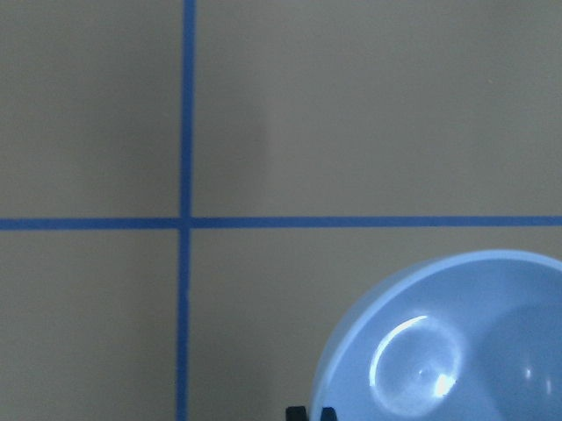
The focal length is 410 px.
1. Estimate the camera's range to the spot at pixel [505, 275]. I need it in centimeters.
The camera is 19.5 centimeters from the spot at pixel [505, 275].
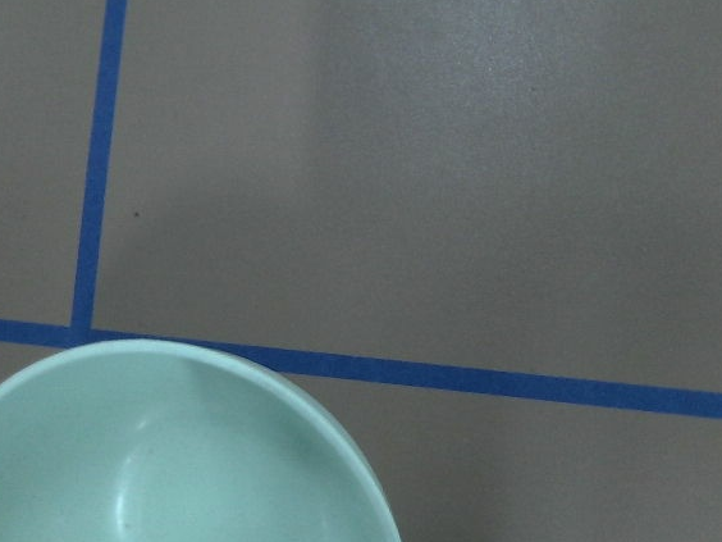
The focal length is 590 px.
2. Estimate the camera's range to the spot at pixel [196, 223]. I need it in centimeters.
The camera is 25.7 centimeters from the spot at pixel [196, 223].
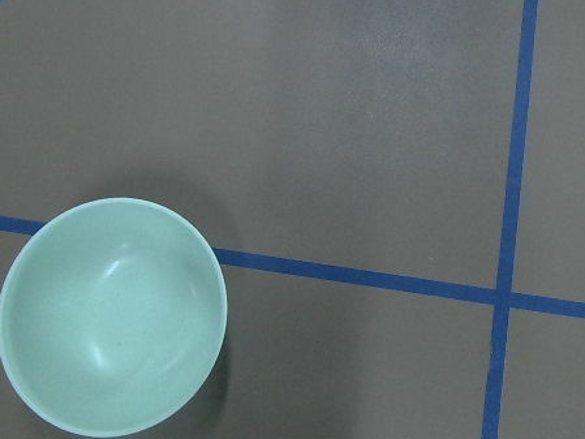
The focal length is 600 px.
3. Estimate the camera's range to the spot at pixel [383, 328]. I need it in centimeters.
The camera is 39.8 centimeters from the spot at pixel [383, 328].
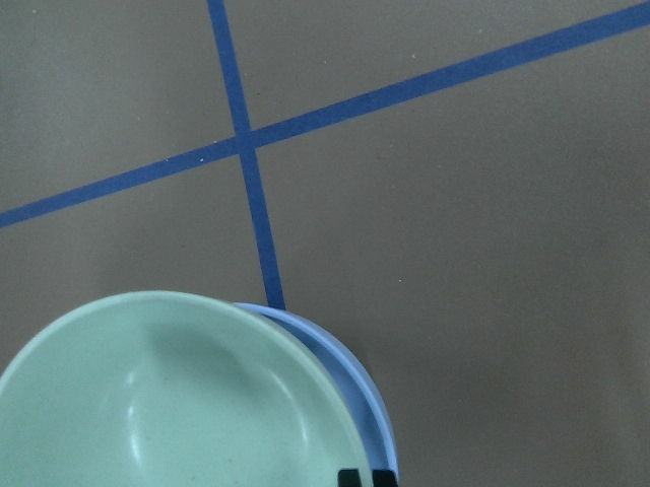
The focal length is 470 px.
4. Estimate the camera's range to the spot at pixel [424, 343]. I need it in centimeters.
The camera is 22.7 centimeters from the spot at pixel [424, 343].
